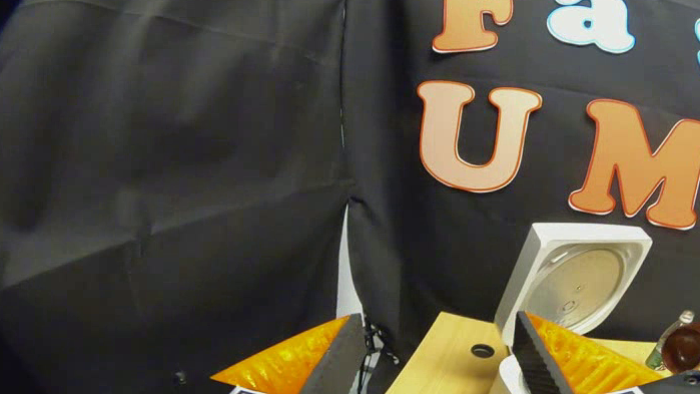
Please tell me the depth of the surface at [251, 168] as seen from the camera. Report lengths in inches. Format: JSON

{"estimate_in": 25.8}

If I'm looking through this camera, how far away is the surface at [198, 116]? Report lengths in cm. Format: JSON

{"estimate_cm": 53.0}

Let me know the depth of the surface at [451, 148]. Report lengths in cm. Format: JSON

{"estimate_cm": 77.2}

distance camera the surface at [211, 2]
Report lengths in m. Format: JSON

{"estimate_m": 0.485}

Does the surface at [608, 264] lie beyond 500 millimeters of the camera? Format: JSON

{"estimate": false}

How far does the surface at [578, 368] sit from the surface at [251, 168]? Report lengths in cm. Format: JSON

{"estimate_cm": 66.0}

